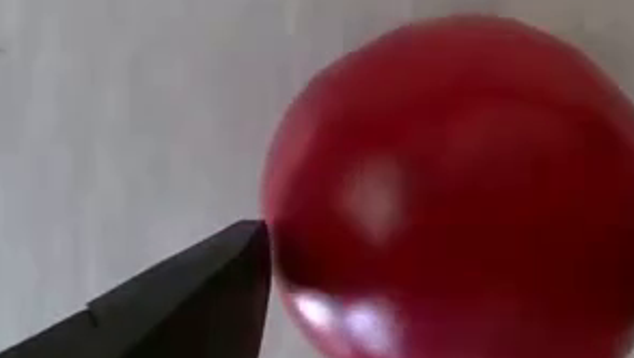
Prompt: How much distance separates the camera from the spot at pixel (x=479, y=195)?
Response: 9.3 centimeters or so.

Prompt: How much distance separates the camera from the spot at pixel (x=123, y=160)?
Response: 15.3 centimeters or so.

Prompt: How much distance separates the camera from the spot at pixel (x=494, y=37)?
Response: 10.5 centimeters or so.

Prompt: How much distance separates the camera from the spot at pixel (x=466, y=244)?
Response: 9.4 centimeters or so.

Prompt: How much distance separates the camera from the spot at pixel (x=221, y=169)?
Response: 15.2 centimeters or so.

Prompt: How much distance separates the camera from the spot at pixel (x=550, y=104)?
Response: 9.6 centimeters or so.

